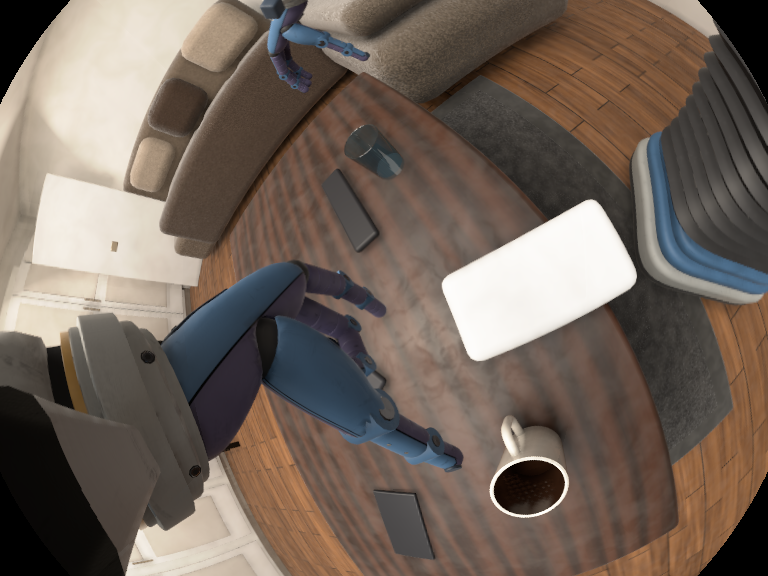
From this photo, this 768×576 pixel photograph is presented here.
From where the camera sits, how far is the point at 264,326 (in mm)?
81

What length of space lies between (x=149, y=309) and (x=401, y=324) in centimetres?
282.7

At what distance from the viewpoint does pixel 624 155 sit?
0.490 metres

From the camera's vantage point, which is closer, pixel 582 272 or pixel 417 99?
pixel 582 272

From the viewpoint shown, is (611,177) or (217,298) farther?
(611,177)

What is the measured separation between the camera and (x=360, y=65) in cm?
73.1

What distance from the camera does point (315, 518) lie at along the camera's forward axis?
3.410ft

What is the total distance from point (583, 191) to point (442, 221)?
58.3 cm

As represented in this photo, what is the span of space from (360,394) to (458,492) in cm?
36.1

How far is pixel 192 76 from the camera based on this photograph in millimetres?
1015

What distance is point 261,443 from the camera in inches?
52.89

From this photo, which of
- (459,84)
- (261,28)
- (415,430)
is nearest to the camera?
(415,430)

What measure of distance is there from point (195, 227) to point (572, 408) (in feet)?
7.248

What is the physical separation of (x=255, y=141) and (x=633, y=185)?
6.090 ft

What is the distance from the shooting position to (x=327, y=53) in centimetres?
95.3

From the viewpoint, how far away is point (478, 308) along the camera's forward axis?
289 mm

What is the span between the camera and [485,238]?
1.067 feet

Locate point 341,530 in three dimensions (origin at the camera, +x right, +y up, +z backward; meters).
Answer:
(-0.099, -0.563, -0.401)

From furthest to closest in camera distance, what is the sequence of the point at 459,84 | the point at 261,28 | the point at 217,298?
1. the point at 261,28
2. the point at 459,84
3. the point at 217,298

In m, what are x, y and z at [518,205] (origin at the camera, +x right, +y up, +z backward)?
(0.182, 0.111, -0.302)

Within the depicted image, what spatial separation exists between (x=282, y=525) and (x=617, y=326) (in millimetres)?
2246

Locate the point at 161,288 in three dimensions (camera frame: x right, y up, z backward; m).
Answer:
(-2.424, -0.005, -2.057)
